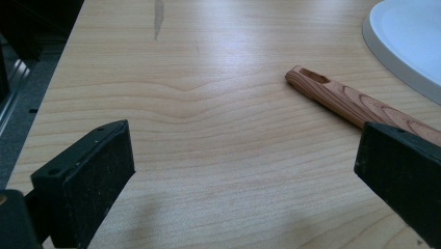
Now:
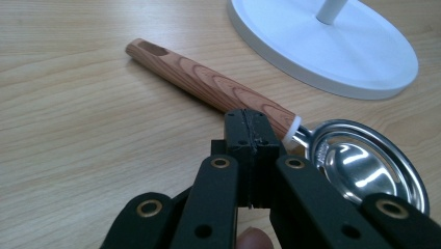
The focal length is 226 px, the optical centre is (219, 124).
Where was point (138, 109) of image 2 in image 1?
[303, 131]
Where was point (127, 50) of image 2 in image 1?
[288, 76]
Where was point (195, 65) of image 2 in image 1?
[360, 95]
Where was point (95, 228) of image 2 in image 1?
[290, 239]
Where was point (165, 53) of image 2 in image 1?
[326, 81]
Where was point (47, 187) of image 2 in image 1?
[244, 192]
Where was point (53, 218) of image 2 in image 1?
[254, 221]
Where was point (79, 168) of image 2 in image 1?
[265, 179]
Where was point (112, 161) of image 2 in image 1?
[292, 177]
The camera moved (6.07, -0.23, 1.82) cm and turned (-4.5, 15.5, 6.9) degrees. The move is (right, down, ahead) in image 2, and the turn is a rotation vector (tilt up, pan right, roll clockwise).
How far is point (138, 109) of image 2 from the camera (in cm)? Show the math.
Same point in image 1: (303, 131)
Lens distortion: small
Corrected for the turn = (303, 131) rotated by (4.5, -15.5, -6.9) degrees = (238, 107)
Disparity in x = 238 - 138 = 100 px
Pixels from centre = 238 - 219 = 19 px
Depth = (focal length * move right - pixels from centre * move ahead) / disparity = (226 * 6.07 - 19 * 1.82) / 100 = (1371.82 - 34.58) / 100 = 1337.24 / 100 = 13.4 cm
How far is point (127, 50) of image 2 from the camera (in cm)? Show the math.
Same point in image 1: (288, 76)
Lens distortion: small
Corrected for the turn = (288, 76) rotated by (4.5, -15.5, -6.9) degrees = (219, 55)
Disparity in x = 219 - 127 = 92 px
Pixels from centre = 219 - 219 = 0 px
Depth = (focal length * move right - pixels from centre * move ahead) / disparity = (226 * 6.07 - 0 * 1.82) / 92 = (1371.82 - 0) / 92 = 1371.82 / 92 = 14.9 cm
